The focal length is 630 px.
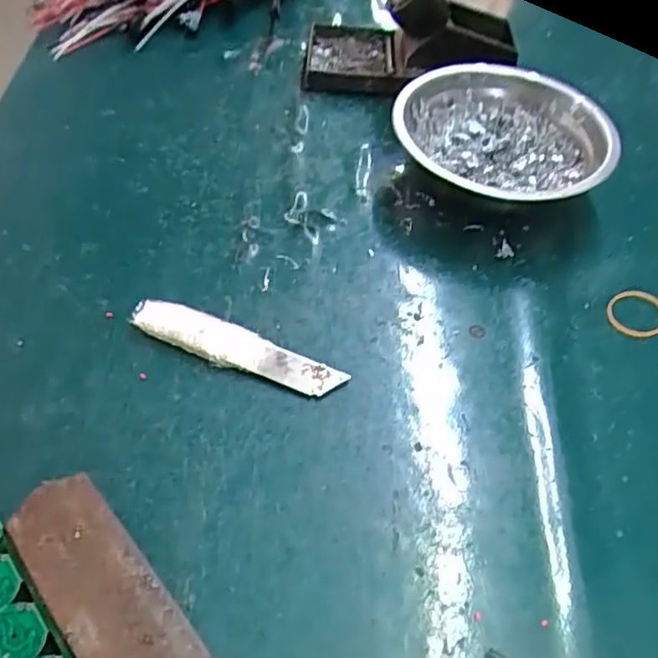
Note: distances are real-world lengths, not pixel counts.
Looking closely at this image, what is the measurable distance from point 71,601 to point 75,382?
10.4cm

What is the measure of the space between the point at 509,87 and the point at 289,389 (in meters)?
0.249

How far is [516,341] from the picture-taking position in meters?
0.316

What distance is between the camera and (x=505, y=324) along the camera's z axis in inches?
12.71

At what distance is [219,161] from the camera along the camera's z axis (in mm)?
391

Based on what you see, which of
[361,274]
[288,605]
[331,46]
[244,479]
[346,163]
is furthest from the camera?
[331,46]

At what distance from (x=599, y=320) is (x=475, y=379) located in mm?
78

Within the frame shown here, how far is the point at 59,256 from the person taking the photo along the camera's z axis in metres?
0.337

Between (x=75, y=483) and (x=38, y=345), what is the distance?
0.090m

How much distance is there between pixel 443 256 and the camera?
0.352m

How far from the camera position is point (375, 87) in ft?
1.418

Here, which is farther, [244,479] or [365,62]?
[365,62]

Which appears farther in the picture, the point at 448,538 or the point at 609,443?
the point at 609,443

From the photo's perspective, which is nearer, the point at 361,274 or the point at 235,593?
the point at 235,593

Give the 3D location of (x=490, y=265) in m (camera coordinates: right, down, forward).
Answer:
(0.089, -0.035, 0.348)

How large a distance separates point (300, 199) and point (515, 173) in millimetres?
133

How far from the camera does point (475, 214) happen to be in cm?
36.5

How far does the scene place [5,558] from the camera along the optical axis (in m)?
0.234

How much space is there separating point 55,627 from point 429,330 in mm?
205

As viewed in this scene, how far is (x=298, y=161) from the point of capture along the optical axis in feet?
1.282

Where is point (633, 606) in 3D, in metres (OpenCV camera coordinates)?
(0.117, 0.106, 0.241)

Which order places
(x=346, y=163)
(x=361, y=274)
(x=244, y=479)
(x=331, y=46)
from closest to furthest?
(x=244, y=479), (x=361, y=274), (x=346, y=163), (x=331, y=46)

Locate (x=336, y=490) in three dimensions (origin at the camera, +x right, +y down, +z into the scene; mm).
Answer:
(3, 68, 265)
